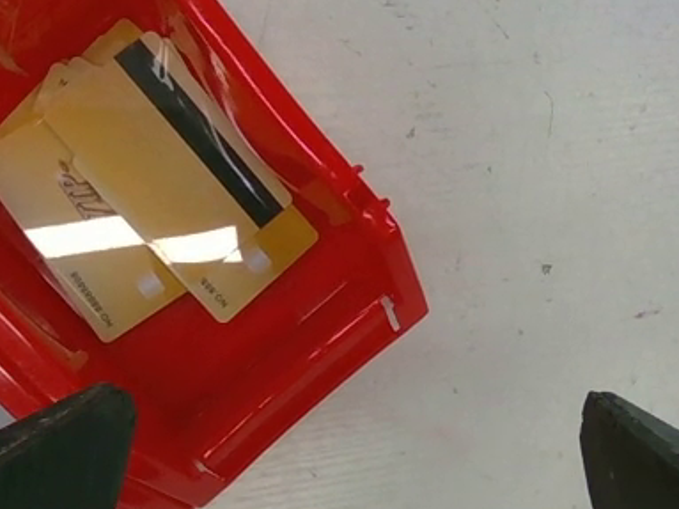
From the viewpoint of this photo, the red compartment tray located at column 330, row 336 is 29.2 cm away.
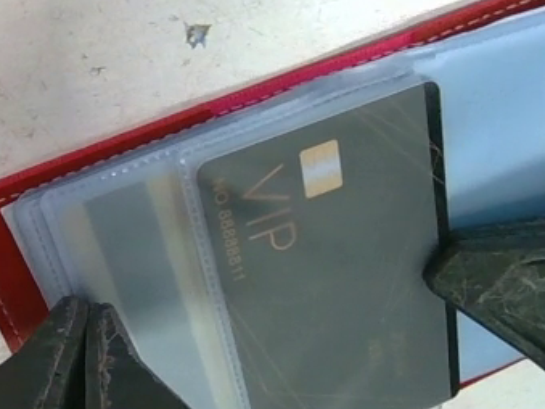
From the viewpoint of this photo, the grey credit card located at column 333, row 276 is 16.4 cm away.
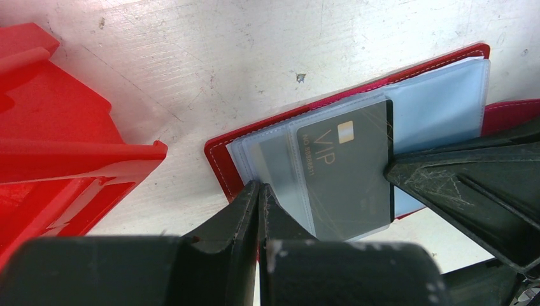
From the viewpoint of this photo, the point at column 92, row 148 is 7.5 cm away.
